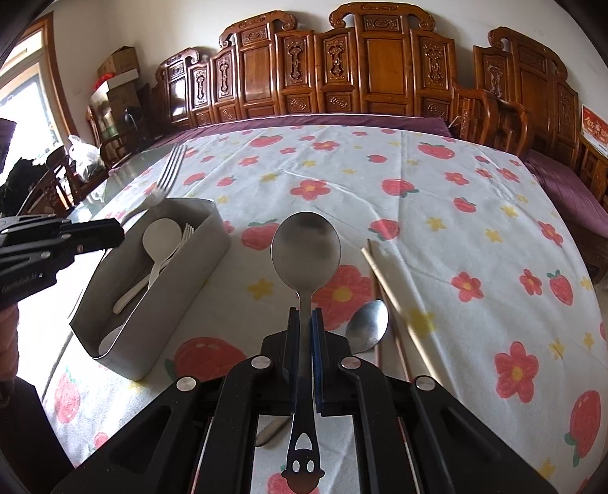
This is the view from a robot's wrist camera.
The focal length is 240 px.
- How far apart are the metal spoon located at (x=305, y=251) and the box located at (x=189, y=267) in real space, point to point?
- 0.131 m
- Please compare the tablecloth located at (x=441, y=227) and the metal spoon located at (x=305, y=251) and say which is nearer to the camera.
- The metal spoon
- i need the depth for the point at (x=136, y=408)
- 0.140 m
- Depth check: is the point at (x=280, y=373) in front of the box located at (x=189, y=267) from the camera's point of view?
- Yes
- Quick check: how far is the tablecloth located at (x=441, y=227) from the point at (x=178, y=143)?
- 0.859 m
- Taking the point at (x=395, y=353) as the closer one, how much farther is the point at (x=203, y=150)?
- 0.418 m
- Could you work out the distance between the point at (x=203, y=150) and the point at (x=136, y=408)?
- 0.614 m
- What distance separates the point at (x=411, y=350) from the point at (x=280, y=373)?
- 0.128 m
